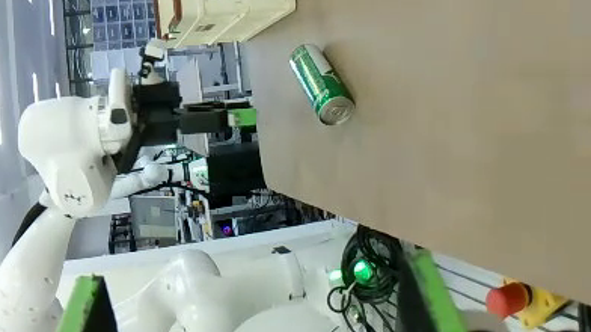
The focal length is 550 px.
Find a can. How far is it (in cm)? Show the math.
Pixel: (320, 86)
Edges: (307, 94), (337, 74)
Apparent size = √((337 − 307)² + (94 − 74)²) = 36 px
Actual size ≈ 5.1 cm
Depth = focal length × actual size / apparent size = 550 × 5.1 / 36 = 77.9 cm
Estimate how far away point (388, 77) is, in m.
0.64
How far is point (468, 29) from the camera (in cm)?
47.2
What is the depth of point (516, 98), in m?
0.42
